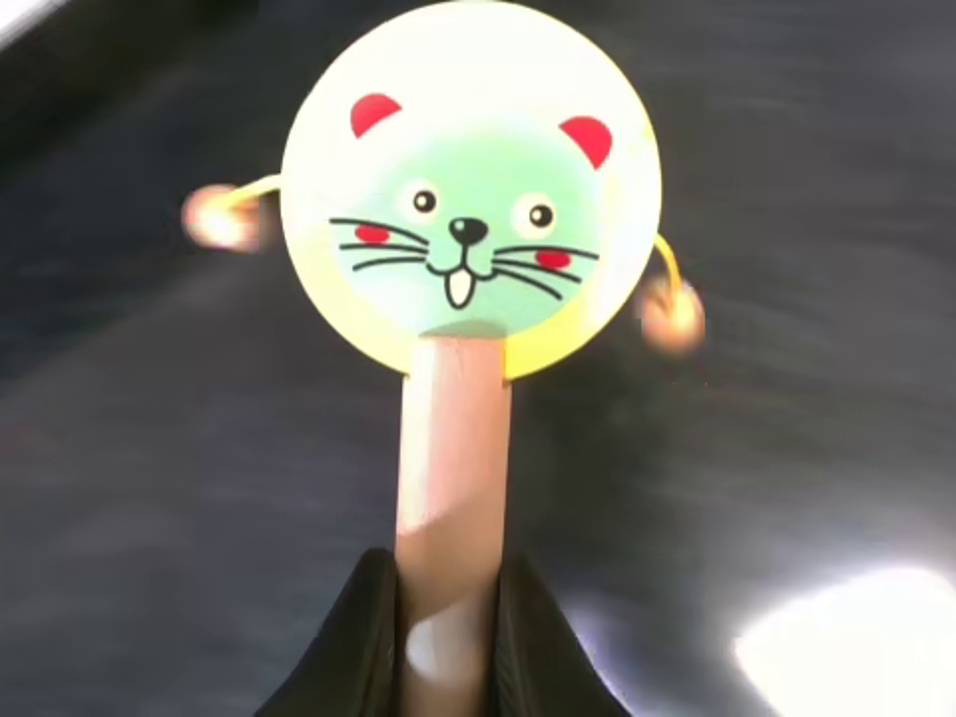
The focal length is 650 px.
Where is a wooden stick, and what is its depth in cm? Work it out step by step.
Position in the image: (457, 397)
Edge pixels: (396, 525), (502, 530)
Size in pixels = √((502 − 396)² + (530 − 525)²) = 106 px
Real size ≈ 1.4 cm
Depth = focal length × real size ÷ size in pixels = 650 × 1.4 ÷ 106 = 8.6 cm
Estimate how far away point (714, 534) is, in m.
0.186
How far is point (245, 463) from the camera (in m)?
0.226
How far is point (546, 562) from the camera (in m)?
0.196
